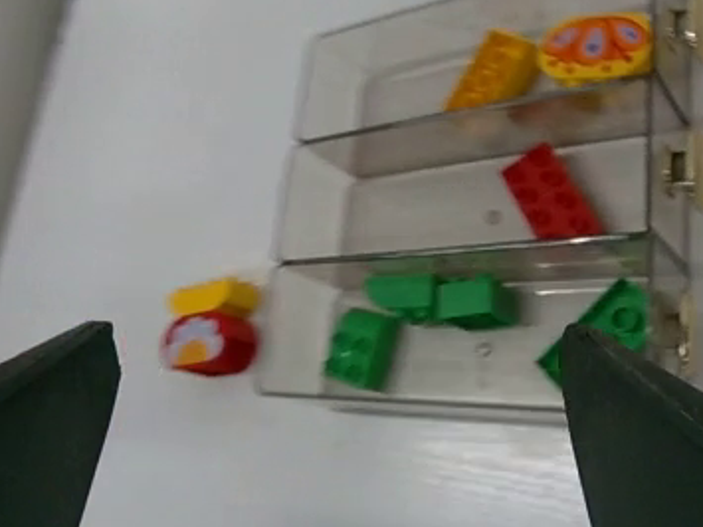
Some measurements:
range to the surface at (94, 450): 14.0 centimetres
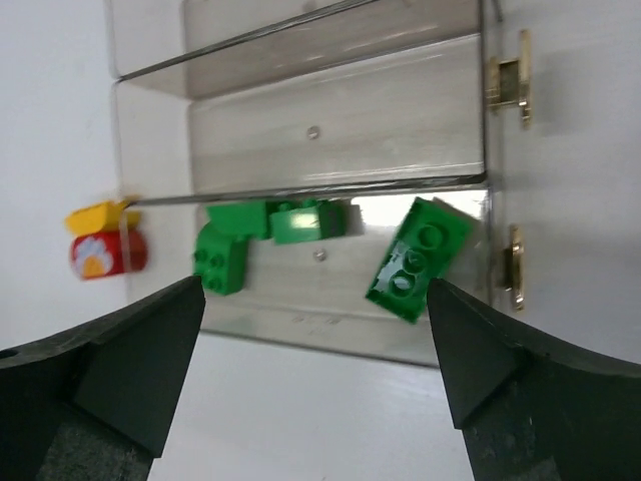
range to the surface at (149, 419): 10.7 centimetres
